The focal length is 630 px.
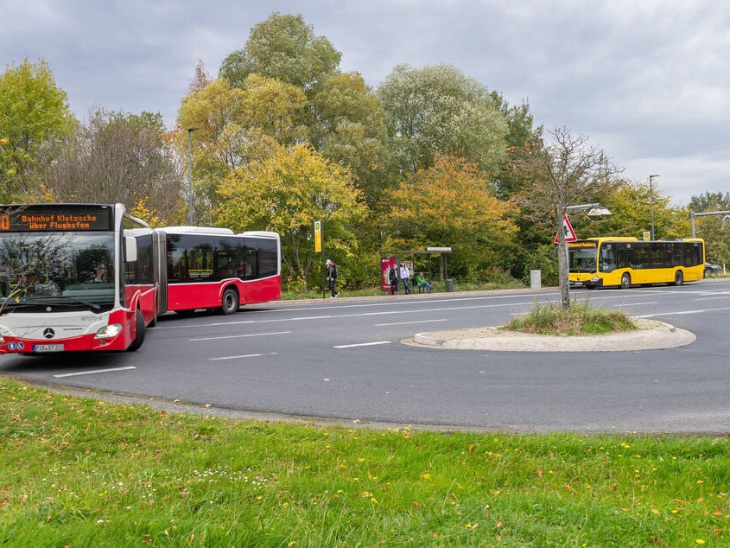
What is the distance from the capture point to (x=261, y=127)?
40.2 meters

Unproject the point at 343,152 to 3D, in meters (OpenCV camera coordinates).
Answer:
(-1.43, -8.02, 41.60)

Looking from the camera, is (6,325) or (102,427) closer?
(102,427)

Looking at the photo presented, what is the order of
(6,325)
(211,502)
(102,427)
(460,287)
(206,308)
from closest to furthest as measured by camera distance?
(211,502), (102,427), (6,325), (206,308), (460,287)

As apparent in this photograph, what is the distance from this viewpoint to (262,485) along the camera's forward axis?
4218 mm

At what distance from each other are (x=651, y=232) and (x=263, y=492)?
51074 mm

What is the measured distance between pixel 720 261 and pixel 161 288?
7205 cm

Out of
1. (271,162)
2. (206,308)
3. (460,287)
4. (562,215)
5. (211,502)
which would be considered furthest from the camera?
(460,287)

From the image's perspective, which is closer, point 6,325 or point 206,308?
point 6,325

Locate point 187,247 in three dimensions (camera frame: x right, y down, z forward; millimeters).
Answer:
(-5918, -877, 20843)

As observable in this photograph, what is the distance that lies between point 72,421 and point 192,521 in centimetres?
335

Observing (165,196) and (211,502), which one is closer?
(211,502)

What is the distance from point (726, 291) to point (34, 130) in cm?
4387

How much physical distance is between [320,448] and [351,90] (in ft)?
136

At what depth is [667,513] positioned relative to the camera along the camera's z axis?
12.4 ft

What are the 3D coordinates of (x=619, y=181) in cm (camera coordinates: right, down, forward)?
(839, -306, 2093)

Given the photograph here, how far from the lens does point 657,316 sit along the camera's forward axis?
19048mm

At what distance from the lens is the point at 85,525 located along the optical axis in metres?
3.36

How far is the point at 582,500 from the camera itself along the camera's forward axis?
398 cm

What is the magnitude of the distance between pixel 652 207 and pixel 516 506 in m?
51.4

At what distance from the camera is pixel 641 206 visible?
5286 cm

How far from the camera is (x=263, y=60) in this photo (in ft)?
143

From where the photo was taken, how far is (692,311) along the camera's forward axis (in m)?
20.8
